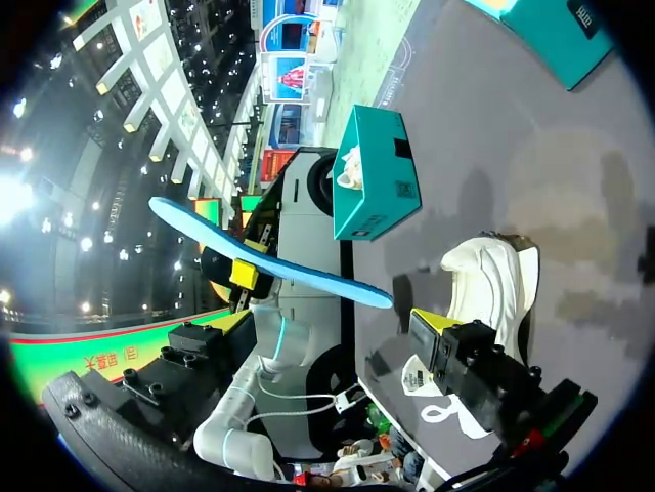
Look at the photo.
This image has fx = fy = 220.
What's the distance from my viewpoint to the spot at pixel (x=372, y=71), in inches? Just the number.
104.6

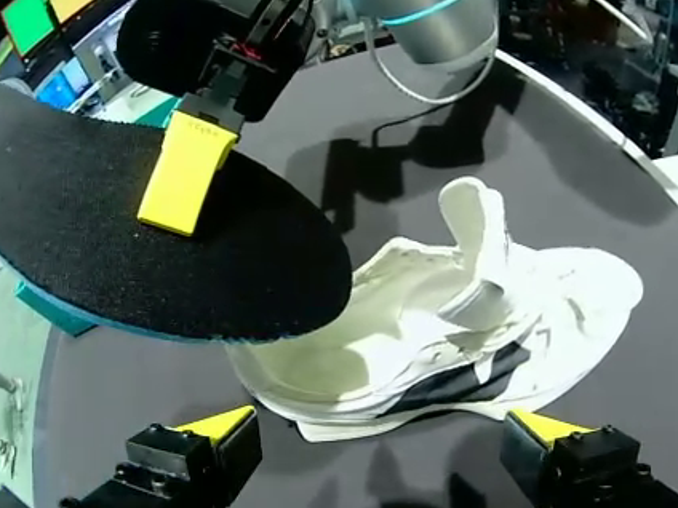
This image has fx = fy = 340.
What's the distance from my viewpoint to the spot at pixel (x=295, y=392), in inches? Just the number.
7.1

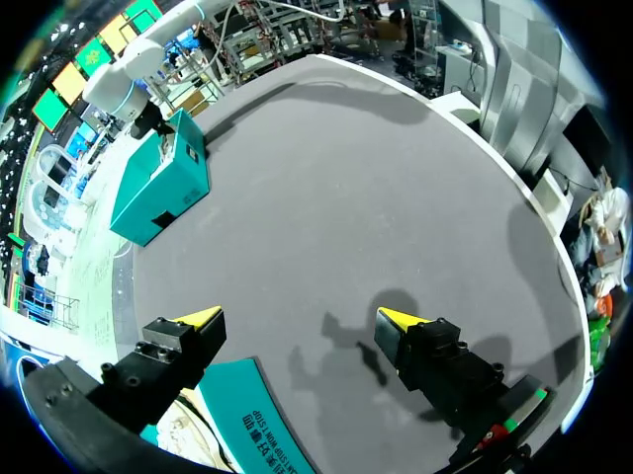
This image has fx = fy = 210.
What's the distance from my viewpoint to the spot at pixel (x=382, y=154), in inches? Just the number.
15.1

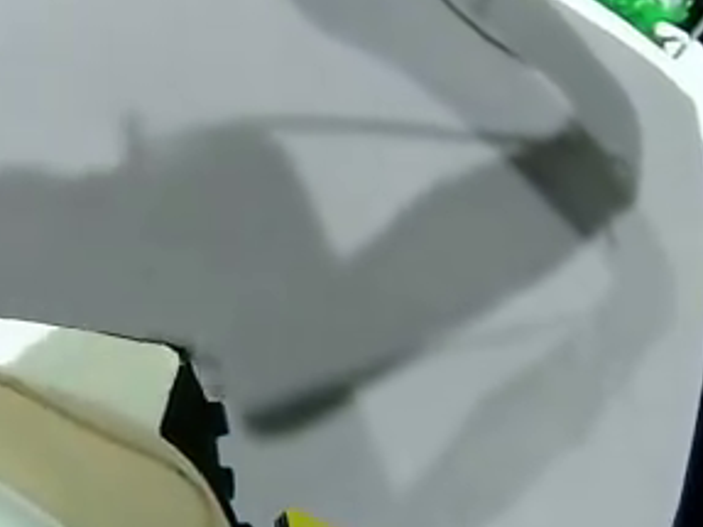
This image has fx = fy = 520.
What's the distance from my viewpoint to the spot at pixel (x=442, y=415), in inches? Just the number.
15.0

